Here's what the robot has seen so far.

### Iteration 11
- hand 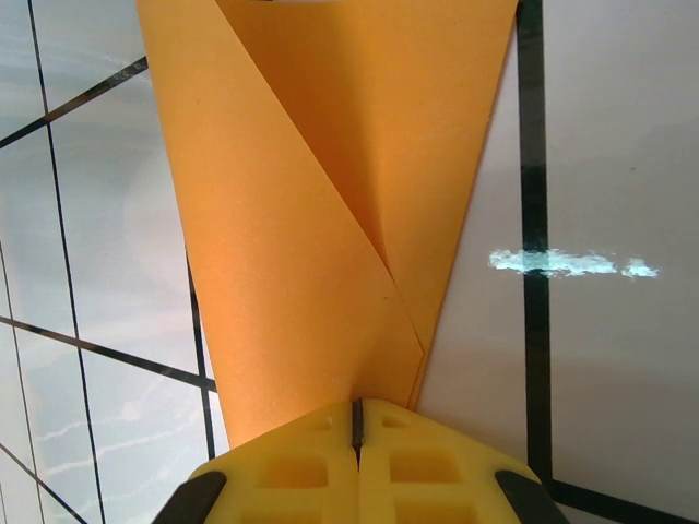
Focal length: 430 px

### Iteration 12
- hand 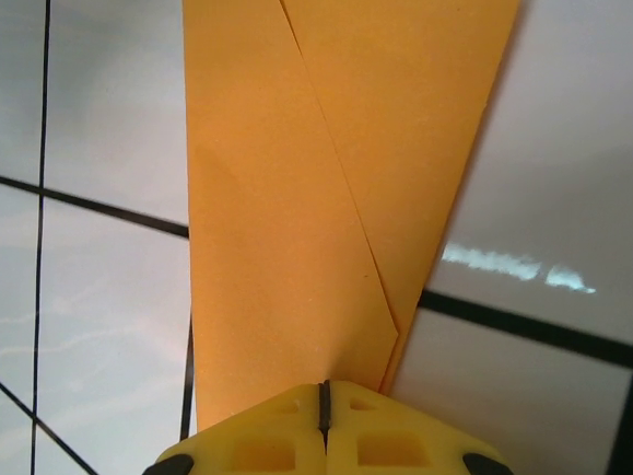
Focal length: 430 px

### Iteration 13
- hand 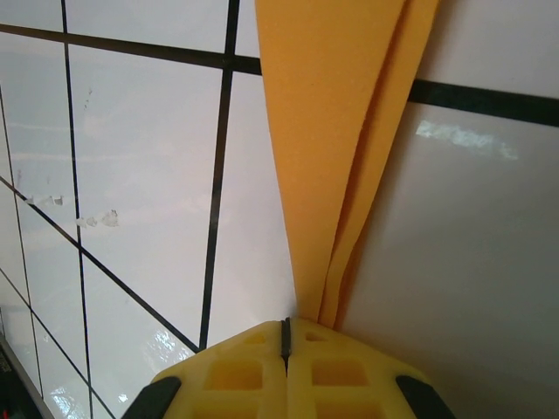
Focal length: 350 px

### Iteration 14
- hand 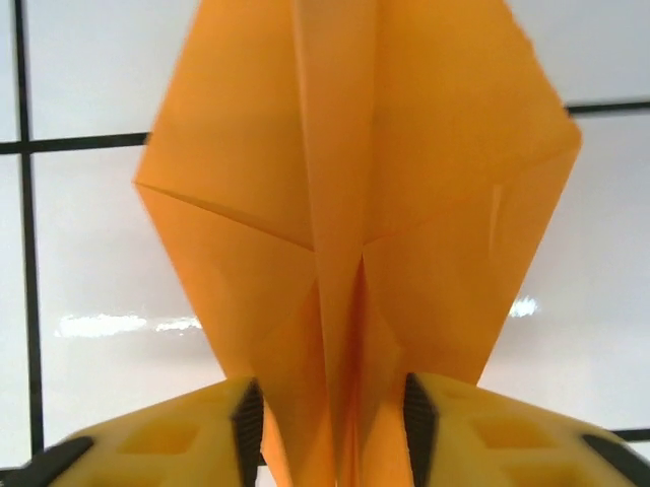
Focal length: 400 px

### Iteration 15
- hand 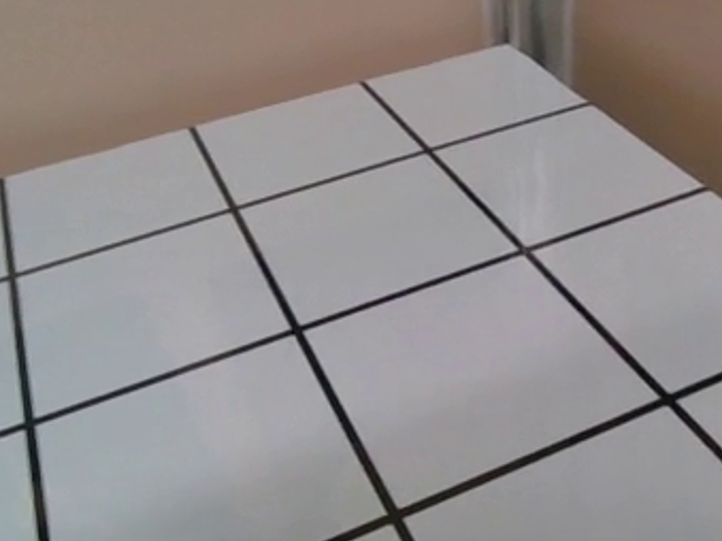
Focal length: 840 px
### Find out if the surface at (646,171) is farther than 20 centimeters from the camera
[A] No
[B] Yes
B

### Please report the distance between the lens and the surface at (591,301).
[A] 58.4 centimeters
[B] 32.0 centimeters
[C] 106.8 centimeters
B

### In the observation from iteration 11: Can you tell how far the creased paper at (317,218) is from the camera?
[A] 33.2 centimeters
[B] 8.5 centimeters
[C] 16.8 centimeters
B

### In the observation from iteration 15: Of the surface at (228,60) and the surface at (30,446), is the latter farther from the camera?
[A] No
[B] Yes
A

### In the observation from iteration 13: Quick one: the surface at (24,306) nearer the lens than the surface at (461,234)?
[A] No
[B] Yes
A

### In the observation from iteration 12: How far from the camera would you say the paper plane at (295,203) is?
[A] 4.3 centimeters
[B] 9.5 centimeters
B

